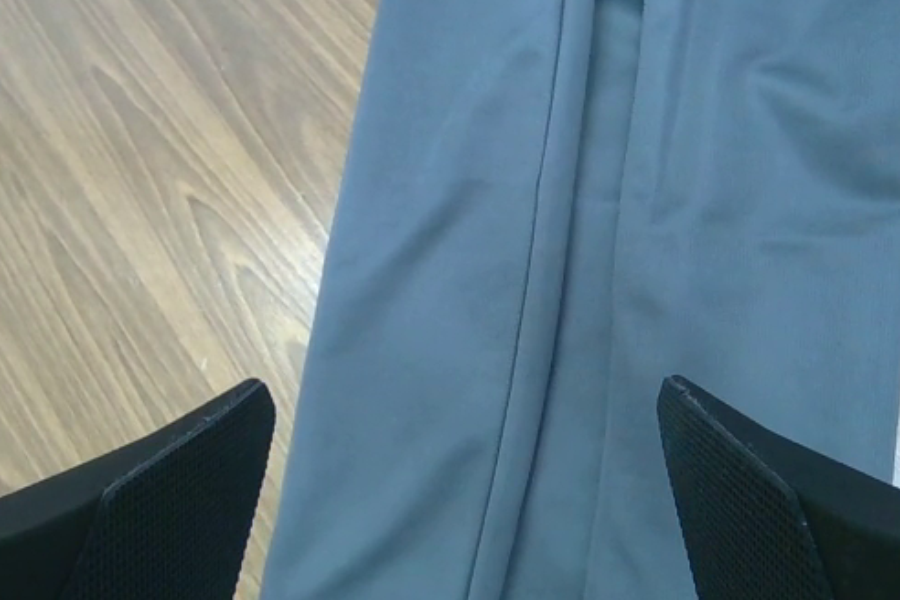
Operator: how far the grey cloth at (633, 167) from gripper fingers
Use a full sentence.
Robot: From the fingertips, the distance to the grey cloth comes to 6 inches.
